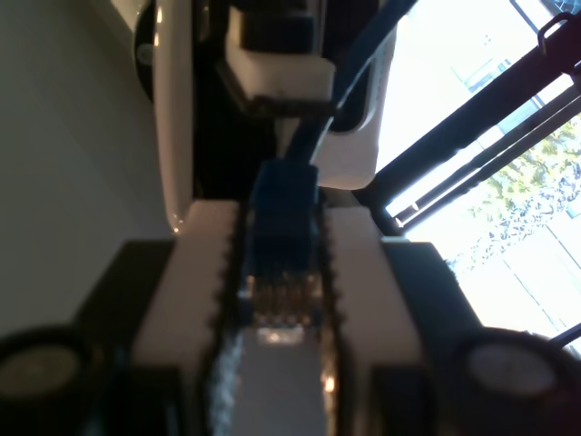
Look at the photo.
Less than 8000mm between the lens and pixel 451,90?

Yes

Depth order question: does pixel 490,407 come after pixel 467,231 going away from the camera?

No

Roughly how far is pixel 440,102 from pixel 350,297 in the actual scene?

3793mm

Which one is more in the foreground, pixel 123,368 or pixel 440,102?

Pixel 123,368

Pixel 511,341 closer than 40mm to the lens?

No

